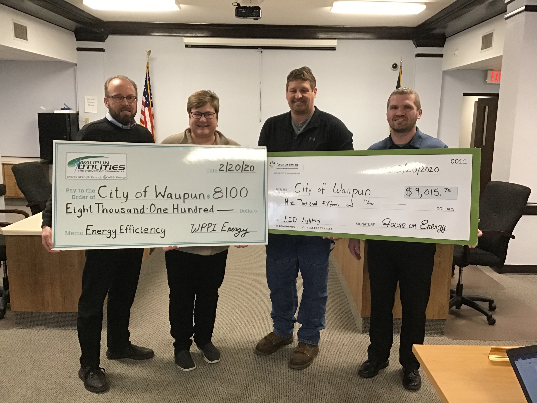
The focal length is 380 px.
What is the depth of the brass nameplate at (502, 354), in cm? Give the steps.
Edge pixels: (488, 358), (519, 347)
True size ≈ 9.8 cm
Size in the image = √((519 − 488)² + (358 − 347)²) = 33 px
Depth = focal length × true size ÷ size in the image = 380 × 9.8 ÷ 33 = 112.8 cm
